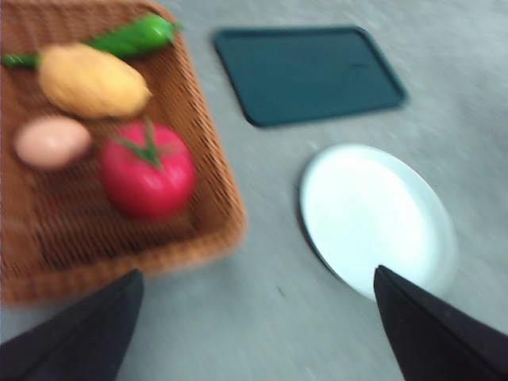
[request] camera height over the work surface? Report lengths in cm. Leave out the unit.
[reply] 33.5
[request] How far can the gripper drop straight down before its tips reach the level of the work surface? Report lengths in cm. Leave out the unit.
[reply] 21.9
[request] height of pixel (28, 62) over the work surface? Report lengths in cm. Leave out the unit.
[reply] 2.9
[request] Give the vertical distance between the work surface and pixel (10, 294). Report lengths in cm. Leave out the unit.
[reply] 6.0
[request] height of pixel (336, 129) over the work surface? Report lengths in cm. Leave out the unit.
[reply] 0.0
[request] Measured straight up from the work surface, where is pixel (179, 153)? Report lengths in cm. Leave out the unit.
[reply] 7.8
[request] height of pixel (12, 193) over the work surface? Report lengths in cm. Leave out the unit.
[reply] 3.3
